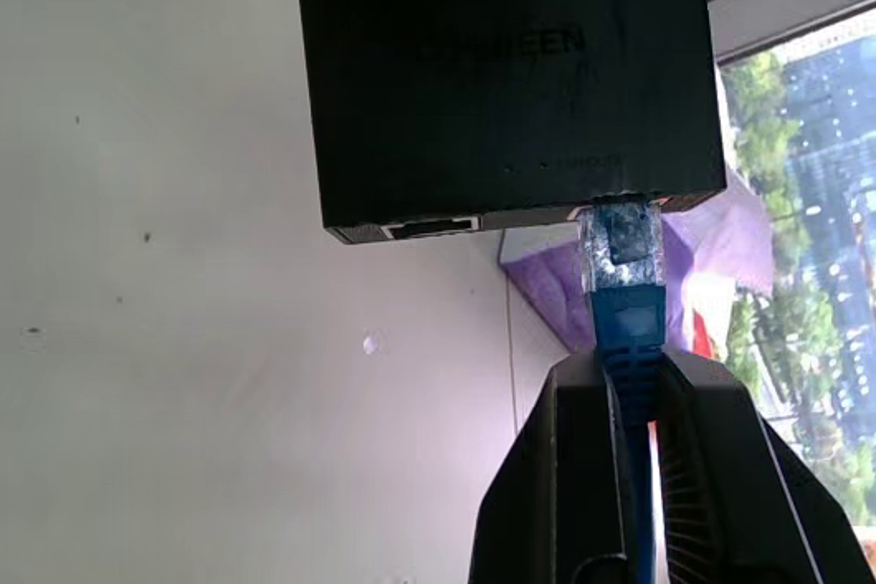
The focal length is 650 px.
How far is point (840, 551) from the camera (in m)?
0.063
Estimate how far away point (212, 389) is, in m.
0.186
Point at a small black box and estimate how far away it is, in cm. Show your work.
Pixel: (509, 78)
Endpoints: (309, 88), (710, 47)
Span in the image = sqrt((710 - 309)^2 + (88 - 47)^2) = 403 px
Physical span ≈ 5.4 cm
Depth = focal length * physical span / span in the image = 650 * 5.4 / 403 = 8.7 cm
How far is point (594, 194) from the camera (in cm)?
8.6
